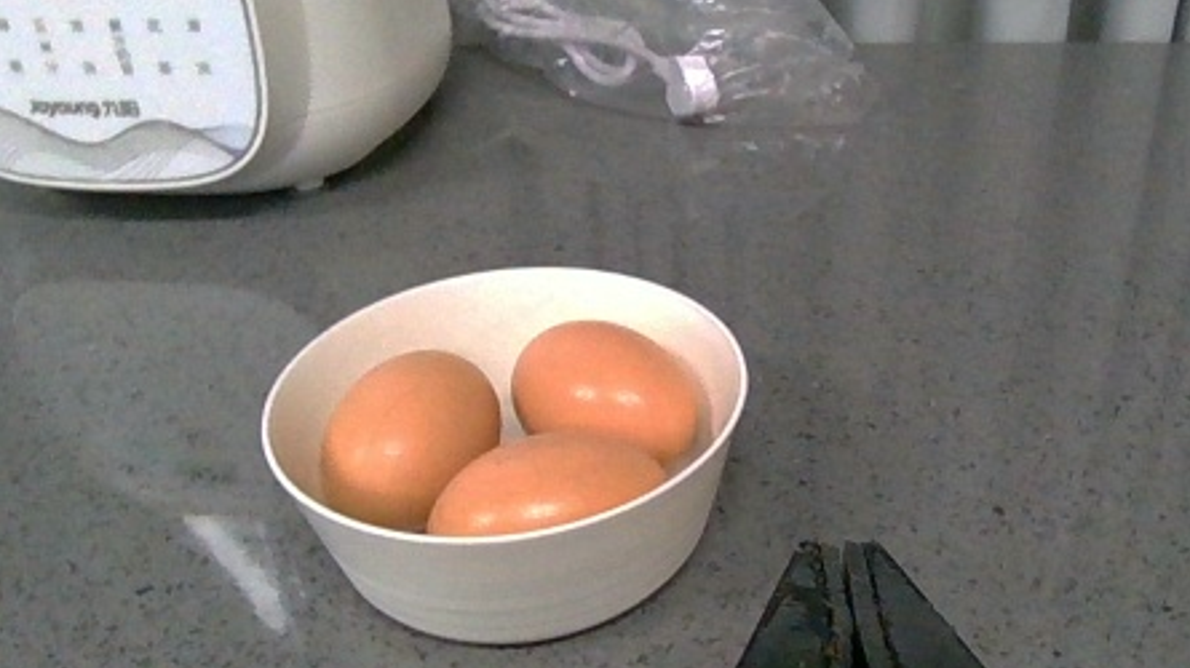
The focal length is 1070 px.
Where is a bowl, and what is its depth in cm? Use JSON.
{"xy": [501, 589], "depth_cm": 22.8}
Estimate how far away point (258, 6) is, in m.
0.40
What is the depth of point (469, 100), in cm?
58.9
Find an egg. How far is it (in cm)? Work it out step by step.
Location: (554, 479)
Edges: (437, 501), (650, 459)
Span in pixels = √((650 − 437)² + (501 − 459)²) = 217 px
Actual span ≈ 4.9 cm
Distance = focal length × actual span / span in pixels = 1070 × 4.9 / 217 = 24.2 cm
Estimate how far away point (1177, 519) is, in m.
0.29
